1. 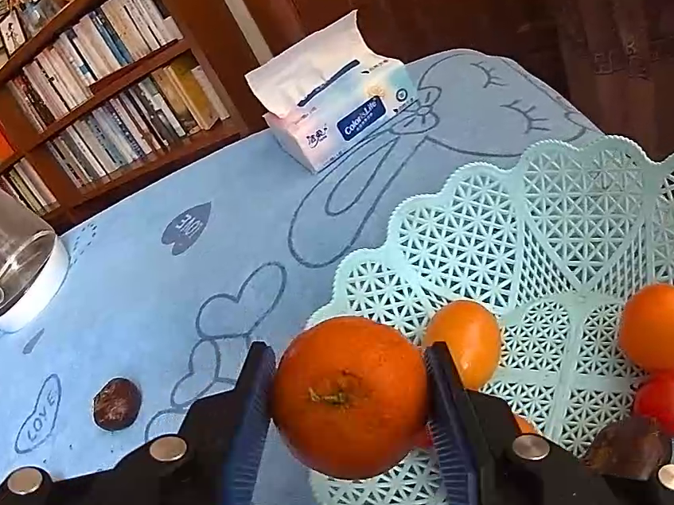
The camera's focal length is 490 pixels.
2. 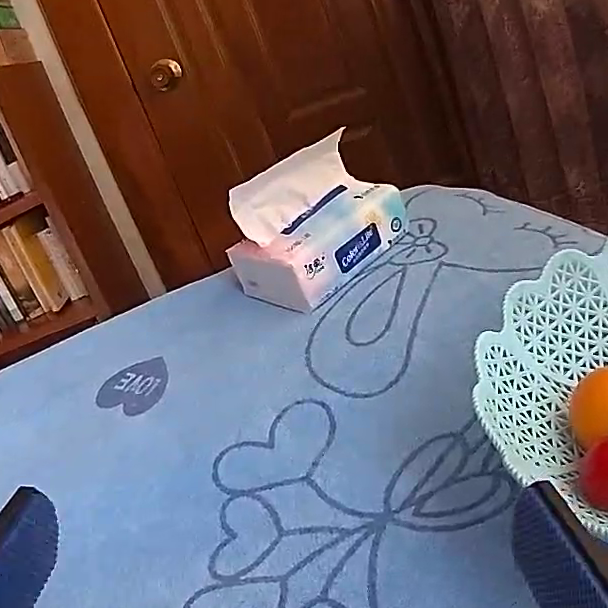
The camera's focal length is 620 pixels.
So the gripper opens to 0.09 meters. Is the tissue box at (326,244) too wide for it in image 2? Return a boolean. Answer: False
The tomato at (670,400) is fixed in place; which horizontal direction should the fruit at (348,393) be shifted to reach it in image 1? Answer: right
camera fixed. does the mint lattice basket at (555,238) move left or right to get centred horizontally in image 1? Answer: left
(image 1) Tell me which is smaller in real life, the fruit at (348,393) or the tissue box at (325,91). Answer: fruit
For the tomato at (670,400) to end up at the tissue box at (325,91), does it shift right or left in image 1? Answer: left
